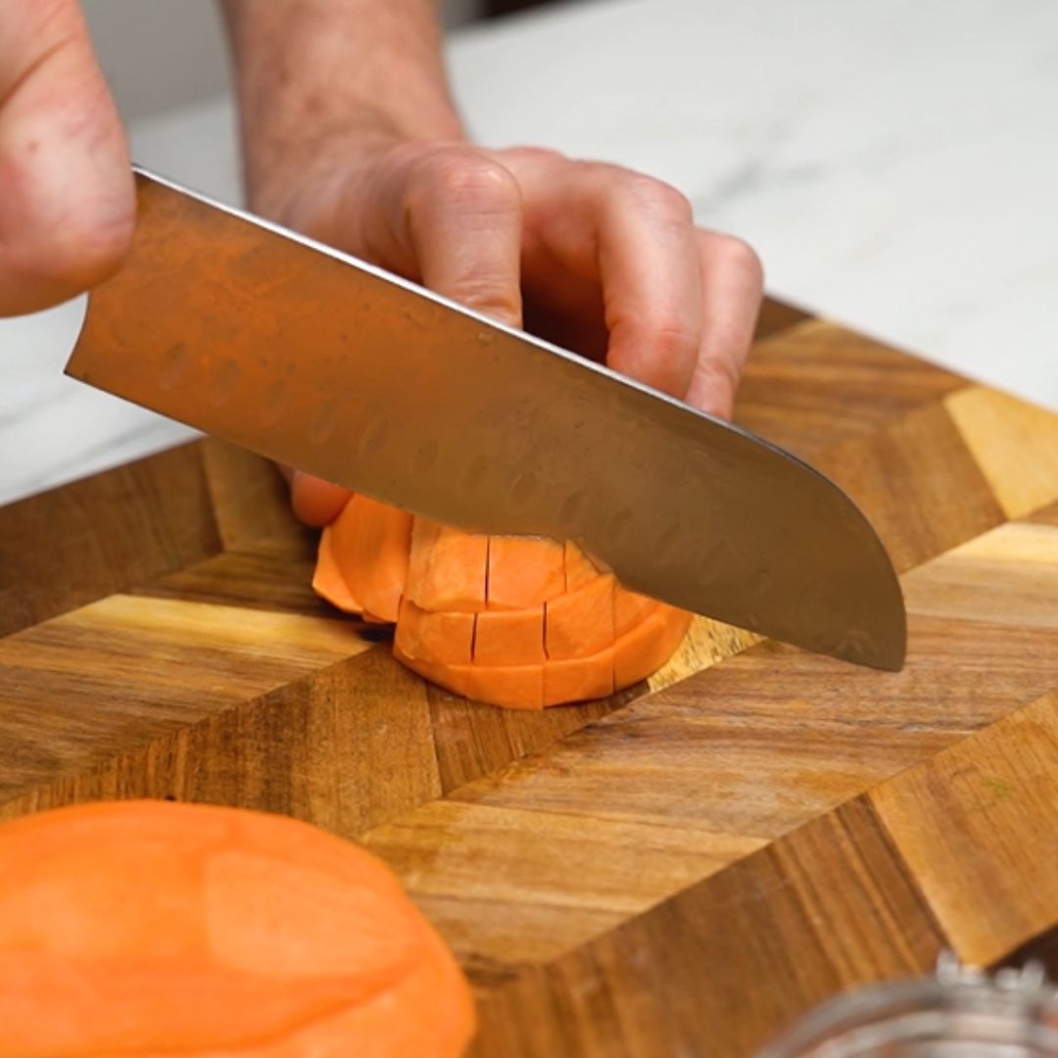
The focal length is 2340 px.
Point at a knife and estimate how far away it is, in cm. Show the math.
Pixel: (479, 423)
Edges: (111, 277), (898, 601)
Apparent size = √((898 − 111)² + (601 − 277)²) = 851 px
True size ≈ 16.9 cm
Distance from the camera = focal length × true size / apparent size = 2340 × 16.9 / 851 = 46.5 cm
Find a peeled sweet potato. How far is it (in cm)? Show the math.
Pixel: (493, 609)
Edges: (321, 553), (664, 660)
Apparent size = √((664 − 321)² + (660 − 553)²) = 359 px
True size ≈ 7.3 cm
Distance from the camera = focal length × true size / apparent size = 2340 × 7.3 / 359 = 47.6 cm
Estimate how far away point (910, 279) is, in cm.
64.4
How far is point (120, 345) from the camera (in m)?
0.45
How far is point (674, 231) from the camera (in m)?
0.51
